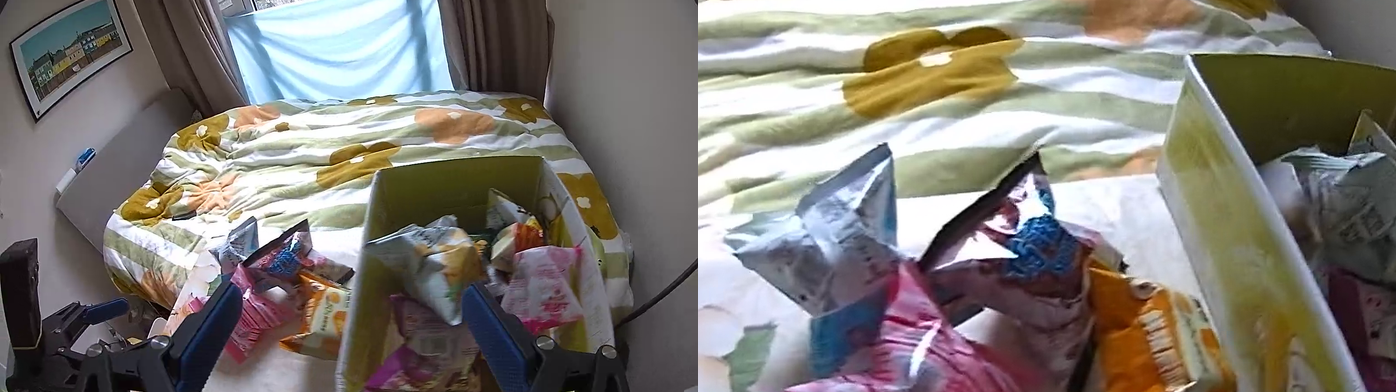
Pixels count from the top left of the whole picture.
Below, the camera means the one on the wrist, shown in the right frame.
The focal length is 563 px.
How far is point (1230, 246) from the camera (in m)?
0.345
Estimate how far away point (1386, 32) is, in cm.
96.4
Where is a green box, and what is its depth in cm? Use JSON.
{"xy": [1231, 266], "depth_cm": 34.8}
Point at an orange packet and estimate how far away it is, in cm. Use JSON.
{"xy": [1163, 357], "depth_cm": 29.1}
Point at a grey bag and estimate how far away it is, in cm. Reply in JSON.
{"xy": [839, 239], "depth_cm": 28.9}
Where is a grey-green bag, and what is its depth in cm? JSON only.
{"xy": [1368, 221], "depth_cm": 27.2}
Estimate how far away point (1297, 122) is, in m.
0.436
